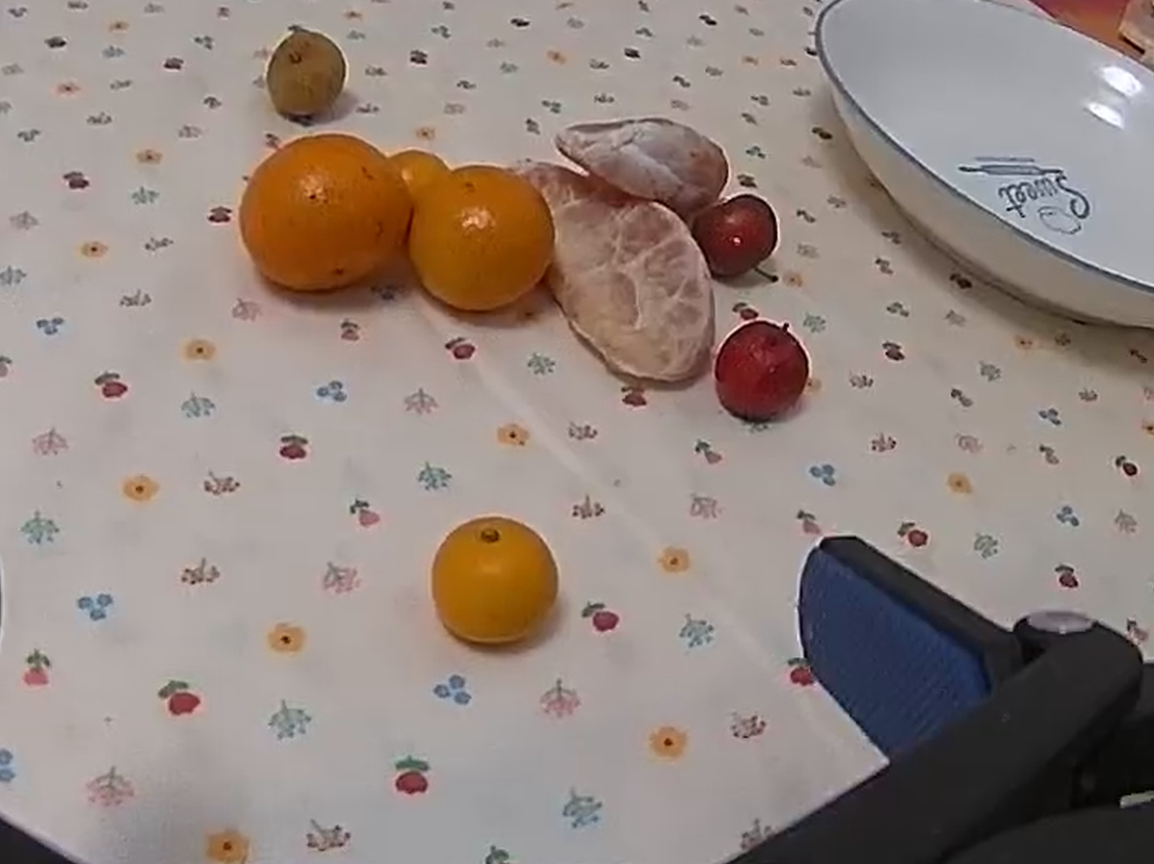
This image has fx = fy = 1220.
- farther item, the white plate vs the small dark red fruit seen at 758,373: The white plate.
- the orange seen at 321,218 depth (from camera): 307 mm.
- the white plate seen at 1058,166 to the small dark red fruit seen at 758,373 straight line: 230 mm.
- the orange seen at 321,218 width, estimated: 42 mm.
